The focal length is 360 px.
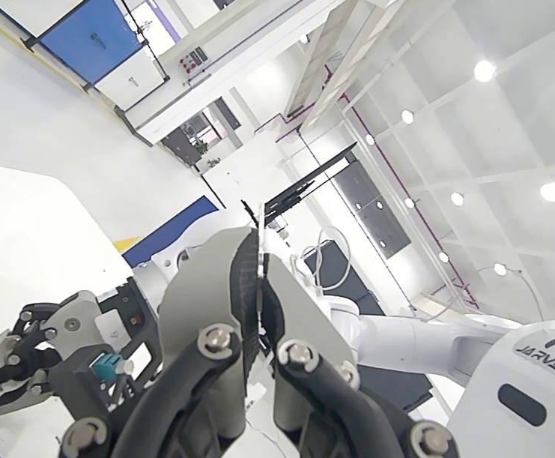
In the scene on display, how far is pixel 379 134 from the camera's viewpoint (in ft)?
22.81

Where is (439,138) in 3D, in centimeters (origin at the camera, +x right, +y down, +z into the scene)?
(236.8, -132.3, 544.3)

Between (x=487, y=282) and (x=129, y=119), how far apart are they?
6513 mm

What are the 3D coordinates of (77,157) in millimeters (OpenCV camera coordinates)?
(-1702, -616, 2992)

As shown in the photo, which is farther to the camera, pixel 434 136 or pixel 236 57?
pixel 434 136

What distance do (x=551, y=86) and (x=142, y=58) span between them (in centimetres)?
483.5

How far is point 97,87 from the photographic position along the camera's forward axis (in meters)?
4.94

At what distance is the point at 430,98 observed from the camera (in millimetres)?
5184

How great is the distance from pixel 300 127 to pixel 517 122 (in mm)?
4087

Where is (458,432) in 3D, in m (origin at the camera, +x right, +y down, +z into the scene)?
(0.224, 0.248, 0.422)

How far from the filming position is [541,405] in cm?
35.2

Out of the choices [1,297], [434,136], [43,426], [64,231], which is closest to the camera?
[43,426]

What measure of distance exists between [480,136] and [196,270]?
17.778ft

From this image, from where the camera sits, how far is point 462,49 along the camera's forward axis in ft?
13.89

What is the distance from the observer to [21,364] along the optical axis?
271mm

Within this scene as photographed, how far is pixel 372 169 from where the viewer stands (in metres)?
7.10

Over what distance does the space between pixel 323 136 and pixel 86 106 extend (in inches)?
173.88

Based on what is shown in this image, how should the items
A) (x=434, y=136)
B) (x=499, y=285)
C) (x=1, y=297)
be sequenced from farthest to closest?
(x=499, y=285)
(x=434, y=136)
(x=1, y=297)

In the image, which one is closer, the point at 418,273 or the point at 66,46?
the point at 66,46

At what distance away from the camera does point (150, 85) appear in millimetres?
5564

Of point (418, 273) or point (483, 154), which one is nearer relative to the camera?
point (483, 154)

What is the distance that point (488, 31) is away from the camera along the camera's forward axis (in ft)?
12.47

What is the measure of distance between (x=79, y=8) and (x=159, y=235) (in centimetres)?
371.8
